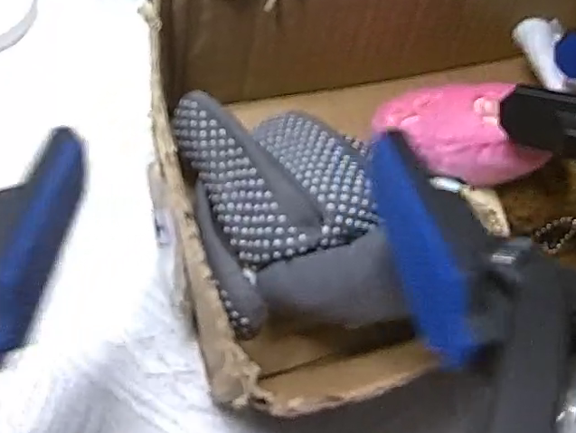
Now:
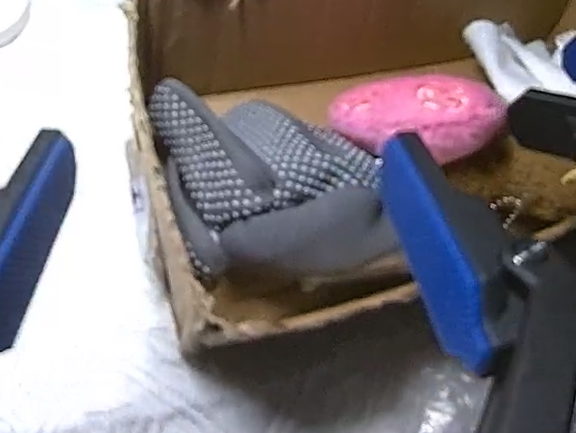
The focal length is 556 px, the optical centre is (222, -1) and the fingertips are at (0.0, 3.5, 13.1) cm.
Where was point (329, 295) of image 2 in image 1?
[378, 333]
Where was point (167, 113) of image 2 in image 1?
[195, 132]
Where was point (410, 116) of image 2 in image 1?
[468, 132]
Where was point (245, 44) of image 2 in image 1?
[281, 48]
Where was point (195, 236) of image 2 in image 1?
[230, 280]
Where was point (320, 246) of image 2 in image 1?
[373, 290]
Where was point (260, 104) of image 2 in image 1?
[298, 117]
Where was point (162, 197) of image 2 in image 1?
[190, 231]
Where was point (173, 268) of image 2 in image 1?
[203, 311]
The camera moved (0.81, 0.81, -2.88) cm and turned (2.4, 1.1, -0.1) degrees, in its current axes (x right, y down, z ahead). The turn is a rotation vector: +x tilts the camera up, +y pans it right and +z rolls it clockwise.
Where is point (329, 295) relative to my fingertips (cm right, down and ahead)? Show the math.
Same point in image 1: (378, 333)
Lens distortion: too large to triangulate
Estimated depth: about 18.2 cm
Right of the camera: about 4.0 cm
Down from the camera: about 11.0 cm
Offset = (right, down, depth) - fingertips = (4.0, 11.0, 18.2) - (0.0, 3.5, 13.1) = (4.0, 7.5, 5.1) cm
Between the fingers? no
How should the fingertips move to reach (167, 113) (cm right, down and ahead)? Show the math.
Same point in image 1: (195, 132)
Lens distortion: small
Corrected for the turn = (195, 132) rotated by (-2.4, -1.1, 0.1) degrees = (184, 157)
Disparity in y = 157 - 113 = 44 px
Pixels from centre = 157 - (-1) = 158 px
Depth = (focal length * move down - pixels from centre * move ahead) / disparity = (556 * 0.81 - 158 * (-2.88)) / 44 = (450.36 - (-455.04)) / 44 = 905.4 / 44 = 20.6 cm
Right of the camera = (x - centre x) * depth / focal length = (167 - 222) * 20.6 / 556 = -2.0 cm
Down from the camera = (y - centre y) * depth / focal length = (113 - (-1)) * 20.6 / 556 = 4.2 cm
Offset = (right, down, depth) - fingertips = (-2.0, 4.2, 20.6) - (0.0, 3.5, 13.1) = (-2.0, 0.7, 7.5) cm
Between the fingers? no
